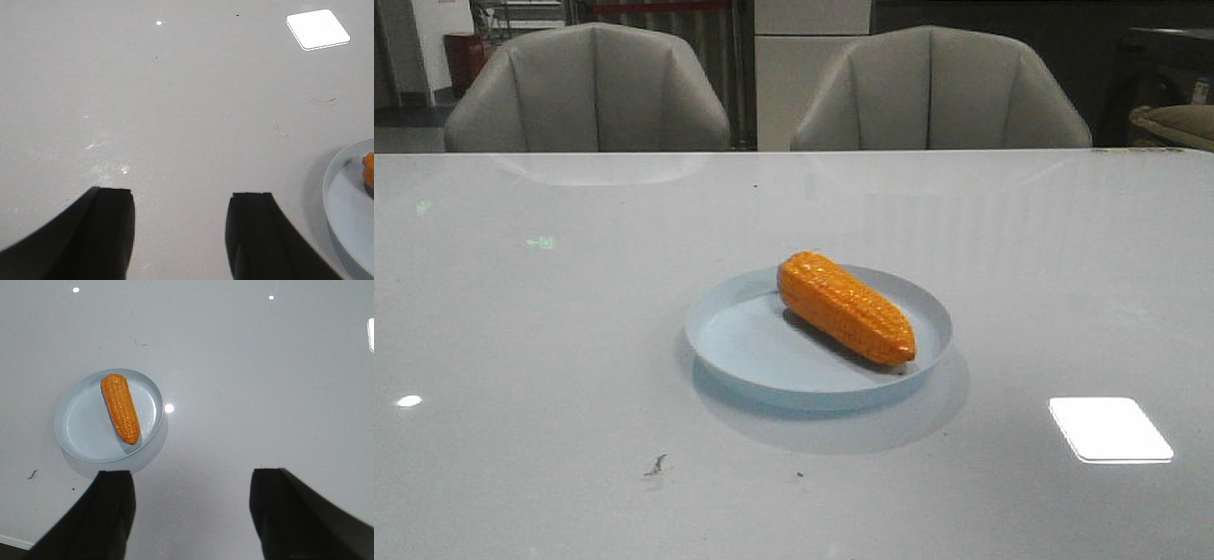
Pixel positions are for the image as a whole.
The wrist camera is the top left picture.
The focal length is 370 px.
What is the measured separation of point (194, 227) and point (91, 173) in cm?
14.2

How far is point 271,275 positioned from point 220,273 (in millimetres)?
316

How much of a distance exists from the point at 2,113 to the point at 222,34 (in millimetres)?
351

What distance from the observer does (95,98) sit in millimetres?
518

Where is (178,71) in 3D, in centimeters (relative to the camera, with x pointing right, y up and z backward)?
(-1.3, 10.3, -54.8)

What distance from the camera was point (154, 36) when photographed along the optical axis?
1.960 feet

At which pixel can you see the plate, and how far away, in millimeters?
(364, 246), 388 millimeters

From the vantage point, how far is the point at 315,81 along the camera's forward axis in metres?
0.531

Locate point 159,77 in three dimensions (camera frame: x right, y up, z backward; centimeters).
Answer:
(-4.1, 9.3, -54.1)

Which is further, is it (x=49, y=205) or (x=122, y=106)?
(x=122, y=106)

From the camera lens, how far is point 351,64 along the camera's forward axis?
550 mm

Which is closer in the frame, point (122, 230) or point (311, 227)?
point (122, 230)

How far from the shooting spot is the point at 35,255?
77 millimetres

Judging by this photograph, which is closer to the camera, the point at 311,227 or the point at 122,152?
the point at 311,227

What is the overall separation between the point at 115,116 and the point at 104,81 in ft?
0.236

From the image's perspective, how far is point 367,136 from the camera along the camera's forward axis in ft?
1.553

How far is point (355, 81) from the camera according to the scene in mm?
529

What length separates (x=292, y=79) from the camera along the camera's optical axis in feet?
1.753
